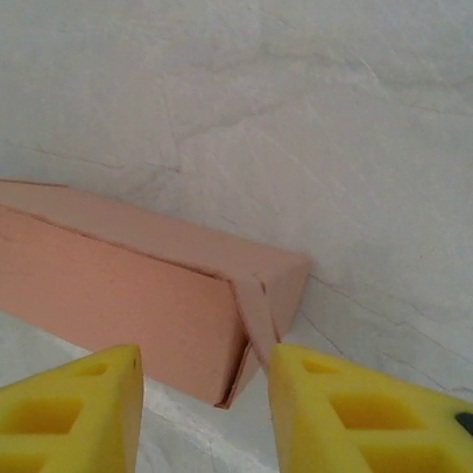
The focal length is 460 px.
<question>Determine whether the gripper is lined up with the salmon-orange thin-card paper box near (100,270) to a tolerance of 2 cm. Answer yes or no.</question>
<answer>no</answer>
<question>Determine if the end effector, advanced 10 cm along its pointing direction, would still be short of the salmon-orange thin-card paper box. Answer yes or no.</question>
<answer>no</answer>
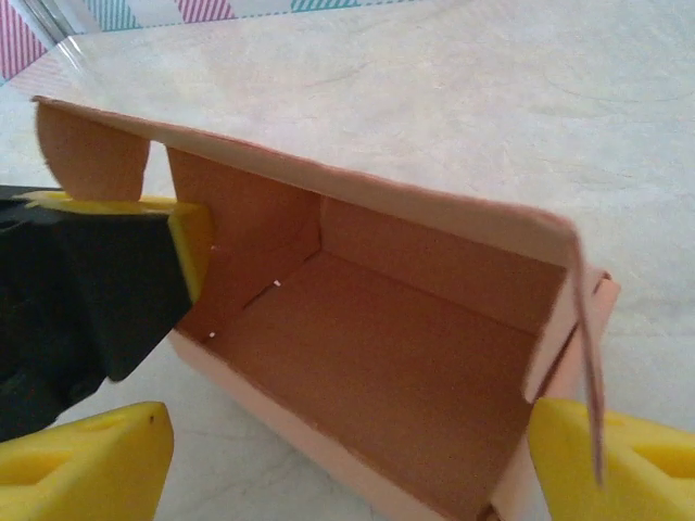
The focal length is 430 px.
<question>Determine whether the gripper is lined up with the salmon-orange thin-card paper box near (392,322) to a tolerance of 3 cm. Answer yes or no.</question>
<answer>no</answer>
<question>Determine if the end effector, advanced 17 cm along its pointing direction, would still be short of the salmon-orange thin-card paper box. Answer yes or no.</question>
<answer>no</answer>
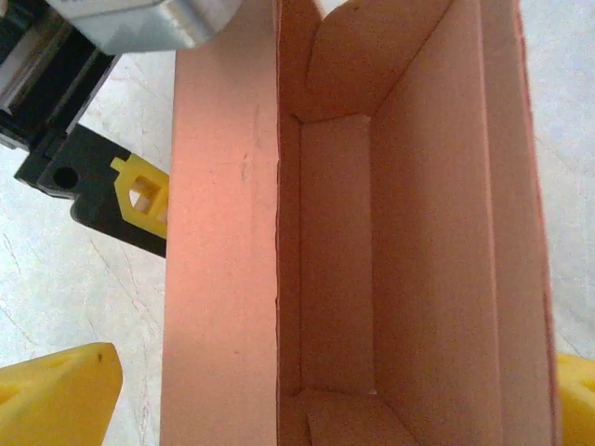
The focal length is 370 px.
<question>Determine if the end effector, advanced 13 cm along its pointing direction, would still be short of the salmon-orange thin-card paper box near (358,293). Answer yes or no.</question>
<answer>no</answer>
